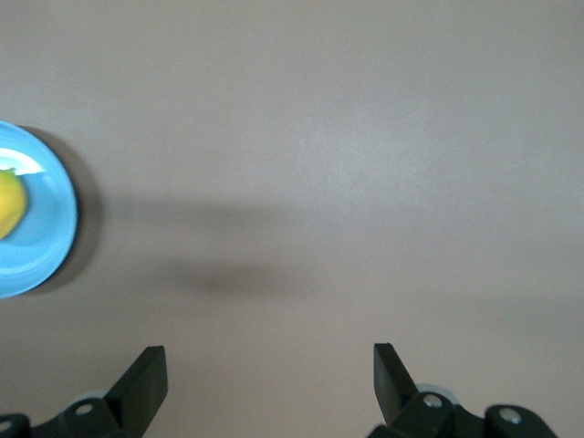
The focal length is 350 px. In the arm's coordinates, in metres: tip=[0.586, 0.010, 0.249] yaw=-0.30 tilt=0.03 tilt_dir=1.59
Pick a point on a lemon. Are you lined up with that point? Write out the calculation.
Lemon: at (13, 192)
Going straight down, the gripper lands at: (285, 250)
Gap right in the picture ≈ -0.294 m
Gap up in the picture ≈ 0.075 m
Picture right, in the arm's axes = (cos(yaw), sin(yaw)) = (cos(-0.30), sin(-0.30)) = (0.955, -0.296)
Picture up, in the arm's axes = (-sin(yaw), cos(yaw)) = (0.296, 0.955)
Move = gap right · picture right + gap up · picture up = -0.294 · (0.955, -0.296) + 0.075 · (0.296, 0.955) = (-0.259, 0.159) m
Goal = tip + move = (0.586, 0.010) + (-0.259, 0.159) = (0.327, 0.169) m
Length of the move = √((-0.259)² + 0.159²) = 0.304 m
Lined up (within 0.02 m)? 0.304 ≥ 0.02, so no
